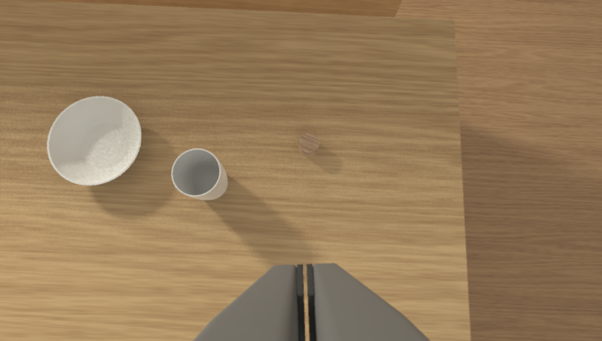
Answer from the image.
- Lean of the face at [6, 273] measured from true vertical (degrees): 90°
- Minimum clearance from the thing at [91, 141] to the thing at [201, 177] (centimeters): 6.6 cm
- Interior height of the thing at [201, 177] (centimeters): 6.4 cm
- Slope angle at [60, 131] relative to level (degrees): 53°
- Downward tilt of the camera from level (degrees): 78°
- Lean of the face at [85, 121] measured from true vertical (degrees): 50°
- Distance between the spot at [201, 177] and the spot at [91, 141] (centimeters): 15.7 cm
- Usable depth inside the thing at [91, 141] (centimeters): 2.7 cm
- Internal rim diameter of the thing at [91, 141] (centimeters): 11.2 cm
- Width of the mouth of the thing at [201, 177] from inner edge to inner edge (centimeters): 5.2 cm
